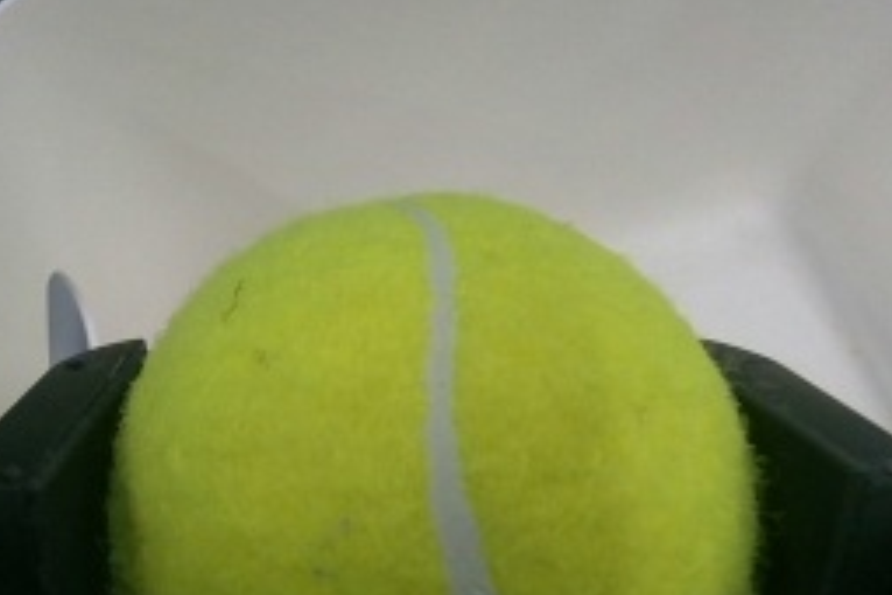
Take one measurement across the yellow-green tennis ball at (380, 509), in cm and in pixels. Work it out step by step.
Physical size ≈ 6.7 cm
Edges: (110, 509), (753, 509)
Size in the image = 753 - 110 = 643 px
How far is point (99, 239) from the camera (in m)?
0.197
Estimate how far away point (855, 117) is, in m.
0.246
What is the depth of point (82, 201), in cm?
19.0
